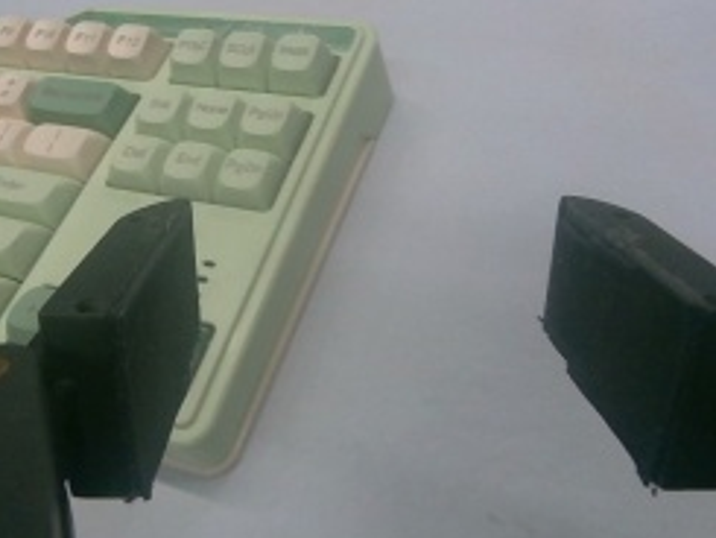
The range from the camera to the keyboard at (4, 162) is 8.1 in.
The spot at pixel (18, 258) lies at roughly 7.1 in from the camera.
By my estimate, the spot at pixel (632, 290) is 3.3 in from the camera.
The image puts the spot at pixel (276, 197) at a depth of 7.2 in.
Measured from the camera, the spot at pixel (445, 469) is 6.3 in away.
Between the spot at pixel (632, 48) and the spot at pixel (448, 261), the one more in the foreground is the spot at pixel (448, 261).
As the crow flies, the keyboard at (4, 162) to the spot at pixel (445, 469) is 6.7 in.
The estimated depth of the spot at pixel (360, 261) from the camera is 7.9 in.
